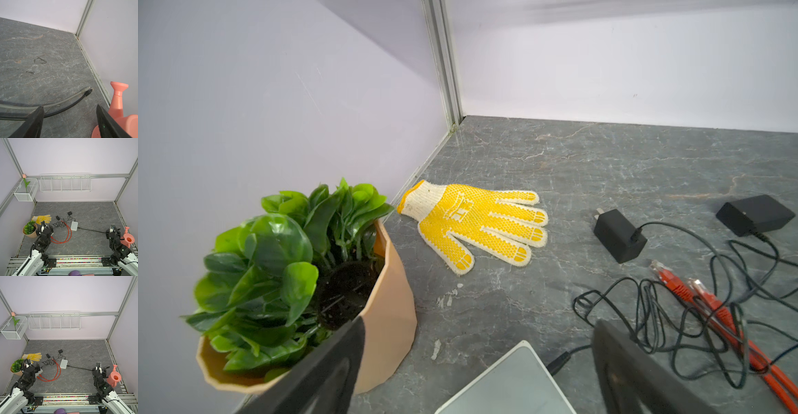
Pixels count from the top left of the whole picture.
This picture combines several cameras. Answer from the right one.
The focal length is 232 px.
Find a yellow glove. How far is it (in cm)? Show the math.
Pixel: (478, 226)
Edges: (418, 225), (547, 238)
Apparent size = √((547 - 418)² + (238 - 225)²) = 130 px
Physical size ≈ 18.9 cm
Depth = focal length × physical size / apparent size = 232 × 18.9 / 130 = 33.7 cm
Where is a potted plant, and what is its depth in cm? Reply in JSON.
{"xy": [308, 280], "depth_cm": 14.0}
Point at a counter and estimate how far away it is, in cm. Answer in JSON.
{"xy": [602, 161], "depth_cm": 40.4}
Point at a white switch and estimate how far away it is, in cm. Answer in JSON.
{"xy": [509, 387], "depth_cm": 21.3}
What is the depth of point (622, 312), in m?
0.242
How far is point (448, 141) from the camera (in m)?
0.525
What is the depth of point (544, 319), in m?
0.250
